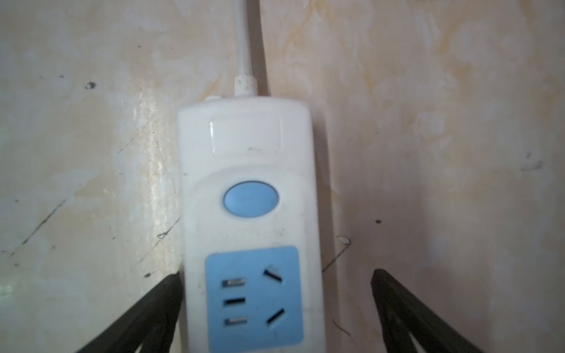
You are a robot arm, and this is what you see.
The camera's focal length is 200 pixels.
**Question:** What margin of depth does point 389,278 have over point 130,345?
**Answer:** Around 2.2 centimetres, I think.

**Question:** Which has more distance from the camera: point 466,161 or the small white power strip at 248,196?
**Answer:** That's point 466,161.

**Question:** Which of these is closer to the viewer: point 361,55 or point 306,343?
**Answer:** Point 306,343 is closer to the camera.

